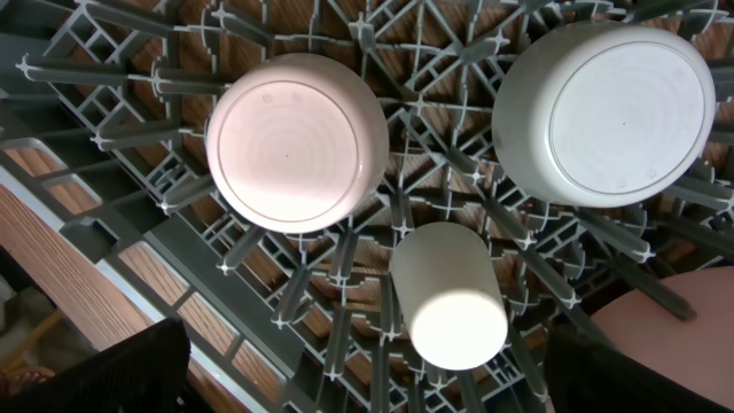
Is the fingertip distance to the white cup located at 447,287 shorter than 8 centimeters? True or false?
false

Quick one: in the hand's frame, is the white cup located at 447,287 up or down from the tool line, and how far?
down by 6.1 centimeters

